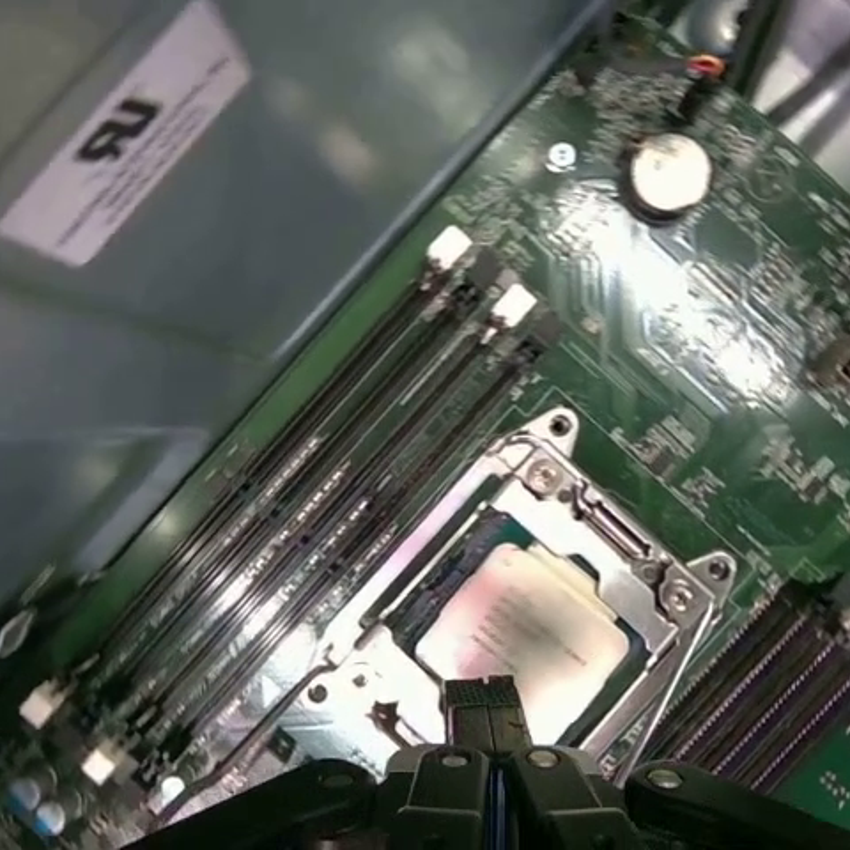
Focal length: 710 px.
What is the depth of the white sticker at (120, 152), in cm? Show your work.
Actual size ≈ 3.0 cm
Endpoints: (35, 250), (227, 32)
Size in the image = √((227 − 35)² + (250 − 32)²) = 290 px
Depth = focal length × actual size ÷ size in the image = 710 × 3.0 ÷ 290 = 7.3 cm
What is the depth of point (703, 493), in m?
0.183
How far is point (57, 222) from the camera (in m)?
0.072
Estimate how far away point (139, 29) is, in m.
0.062
